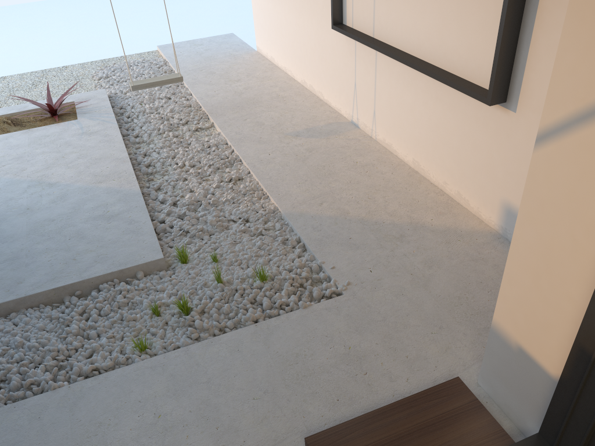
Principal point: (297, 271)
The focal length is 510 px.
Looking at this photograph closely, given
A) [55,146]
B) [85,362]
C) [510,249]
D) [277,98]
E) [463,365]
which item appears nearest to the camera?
[510,249]

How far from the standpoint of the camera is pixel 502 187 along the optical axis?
9.68ft

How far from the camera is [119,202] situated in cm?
355

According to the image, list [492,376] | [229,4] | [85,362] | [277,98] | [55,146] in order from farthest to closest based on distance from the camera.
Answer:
[229,4] → [277,98] → [55,146] → [85,362] → [492,376]

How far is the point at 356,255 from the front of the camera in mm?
3010

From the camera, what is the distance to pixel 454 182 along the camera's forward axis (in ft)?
11.0

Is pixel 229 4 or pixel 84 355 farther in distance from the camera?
pixel 229 4

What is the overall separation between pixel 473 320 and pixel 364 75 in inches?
94.3

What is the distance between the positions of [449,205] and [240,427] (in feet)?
6.74

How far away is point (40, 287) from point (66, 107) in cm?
305

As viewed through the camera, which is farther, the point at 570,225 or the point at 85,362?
the point at 85,362

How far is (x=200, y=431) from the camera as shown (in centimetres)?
214

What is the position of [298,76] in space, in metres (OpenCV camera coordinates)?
(0.02, -2.04, 5.38)

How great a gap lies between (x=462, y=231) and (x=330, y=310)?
106 centimetres

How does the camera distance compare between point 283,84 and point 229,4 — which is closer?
point 283,84

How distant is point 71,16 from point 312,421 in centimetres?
1316

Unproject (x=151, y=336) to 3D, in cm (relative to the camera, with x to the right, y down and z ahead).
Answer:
(-75, 34, 264)

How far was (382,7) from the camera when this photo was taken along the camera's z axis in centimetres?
353

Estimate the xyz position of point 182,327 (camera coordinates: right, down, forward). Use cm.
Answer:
(-60, 29, 266)

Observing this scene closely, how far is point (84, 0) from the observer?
1358 centimetres

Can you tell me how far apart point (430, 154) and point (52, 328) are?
8.55 feet

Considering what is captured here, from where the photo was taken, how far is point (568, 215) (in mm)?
1505

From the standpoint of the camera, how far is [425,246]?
3.04 m
